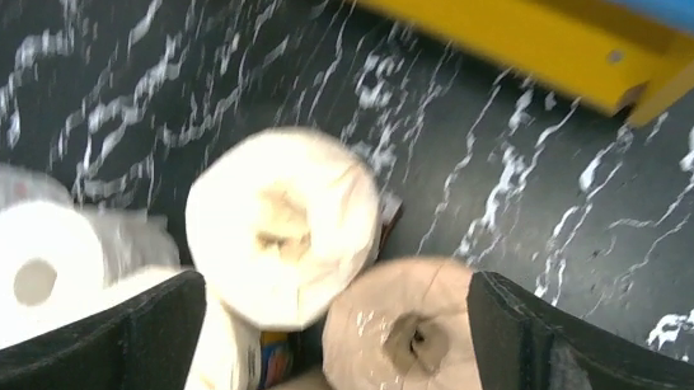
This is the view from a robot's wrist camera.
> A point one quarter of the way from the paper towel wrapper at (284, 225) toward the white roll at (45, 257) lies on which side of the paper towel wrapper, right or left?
Left.
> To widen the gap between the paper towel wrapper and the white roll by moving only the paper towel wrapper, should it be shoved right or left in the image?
Right.
